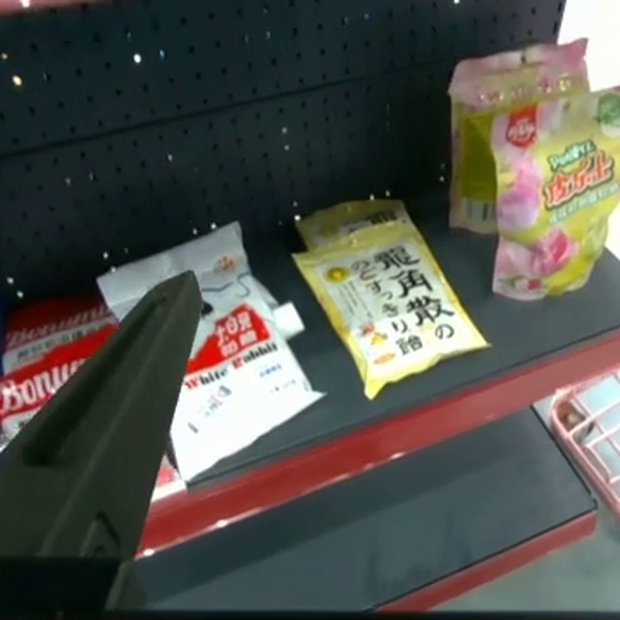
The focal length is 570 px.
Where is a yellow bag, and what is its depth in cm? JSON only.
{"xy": [405, 328], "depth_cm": 54.5}
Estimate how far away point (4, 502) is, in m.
0.07
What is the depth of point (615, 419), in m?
1.02
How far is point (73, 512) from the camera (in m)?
0.07
